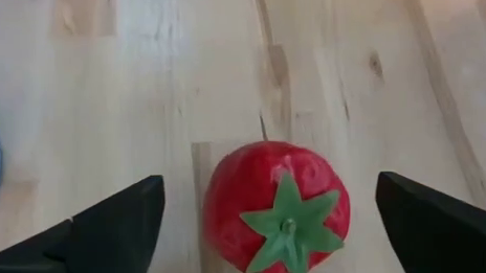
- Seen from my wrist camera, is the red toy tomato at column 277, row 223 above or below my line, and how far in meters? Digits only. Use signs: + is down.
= 0.025
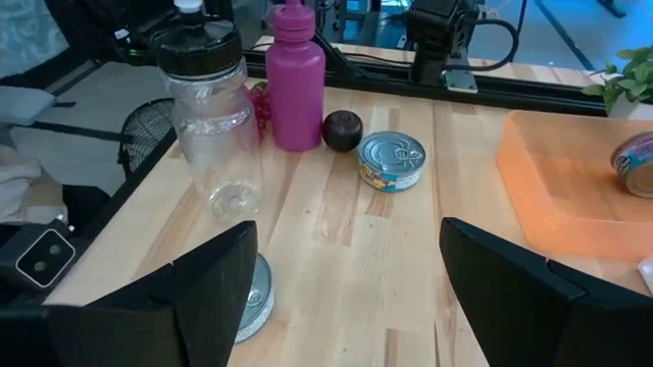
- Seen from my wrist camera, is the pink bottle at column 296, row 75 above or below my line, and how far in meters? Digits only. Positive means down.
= -0.033
